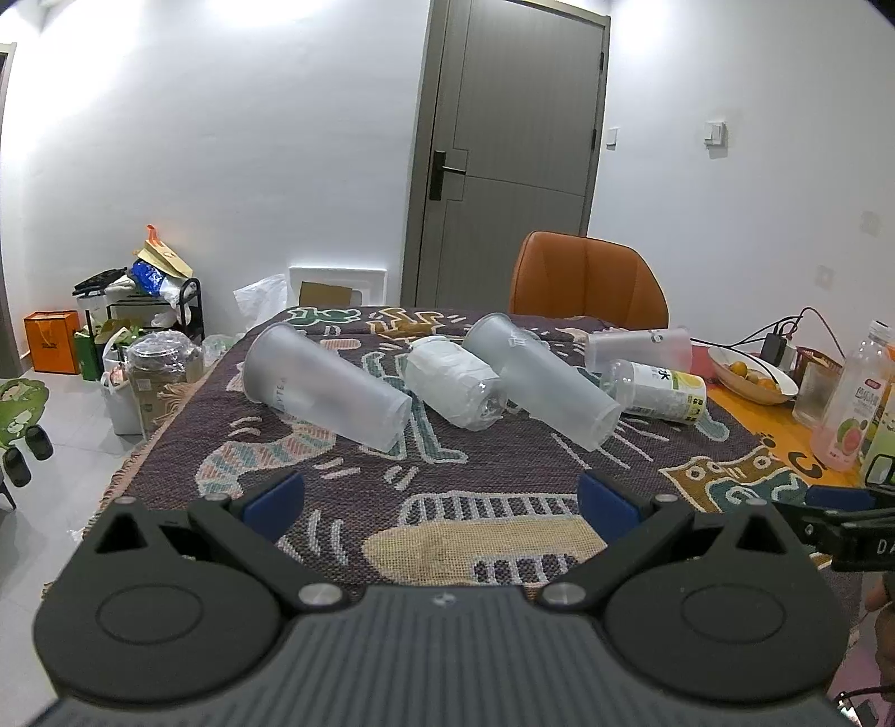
1. If the camera were level and pointing due north, would the cup be toward the east or west?
west
2. If arms enter from the left and right edges of the photo and the nearer arm always does the grasp, should the right arm take the cup?
no
